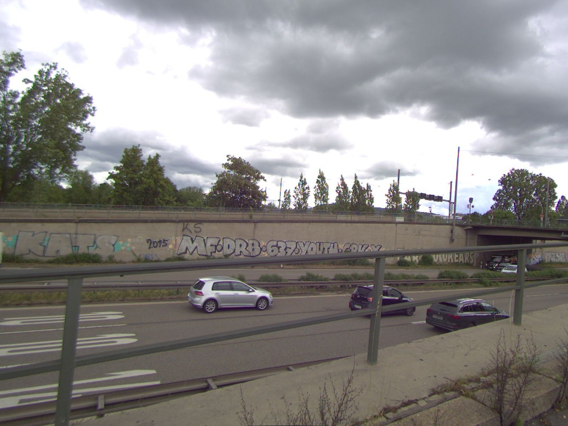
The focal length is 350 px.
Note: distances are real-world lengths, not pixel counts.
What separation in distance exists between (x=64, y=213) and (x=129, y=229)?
832cm

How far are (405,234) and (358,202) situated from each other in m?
17.8

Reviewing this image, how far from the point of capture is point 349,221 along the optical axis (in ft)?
145

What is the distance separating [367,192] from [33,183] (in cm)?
4738

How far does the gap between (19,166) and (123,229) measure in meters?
17.7

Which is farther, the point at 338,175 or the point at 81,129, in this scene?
the point at 338,175

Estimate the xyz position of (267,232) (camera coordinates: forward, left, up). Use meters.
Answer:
(37.99, 1.79, -2.06)

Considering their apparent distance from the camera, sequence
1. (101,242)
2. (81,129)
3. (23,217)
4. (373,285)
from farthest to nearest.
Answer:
(81,129), (101,242), (23,217), (373,285)

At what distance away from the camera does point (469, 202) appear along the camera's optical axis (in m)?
56.9

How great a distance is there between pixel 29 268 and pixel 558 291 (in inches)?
1650

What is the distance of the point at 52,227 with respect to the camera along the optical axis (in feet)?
92.3

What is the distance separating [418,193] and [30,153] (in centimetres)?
6984

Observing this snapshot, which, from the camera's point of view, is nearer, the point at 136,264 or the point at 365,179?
the point at 136,264

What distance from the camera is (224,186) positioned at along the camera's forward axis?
143ft

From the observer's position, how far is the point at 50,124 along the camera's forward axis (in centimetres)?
3727

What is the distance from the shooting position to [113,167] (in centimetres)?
3946

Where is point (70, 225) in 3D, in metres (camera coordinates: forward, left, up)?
(28.74, 17.40, -1.03)

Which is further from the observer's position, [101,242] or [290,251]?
[290,251]

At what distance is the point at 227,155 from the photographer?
1875 inches

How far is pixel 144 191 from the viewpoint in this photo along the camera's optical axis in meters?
39.6

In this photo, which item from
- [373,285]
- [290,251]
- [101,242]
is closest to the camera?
[373,285]

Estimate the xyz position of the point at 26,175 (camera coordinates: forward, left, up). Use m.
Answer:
(40.29, 29.34, 4.12)

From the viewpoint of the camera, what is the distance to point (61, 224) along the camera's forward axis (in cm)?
2845
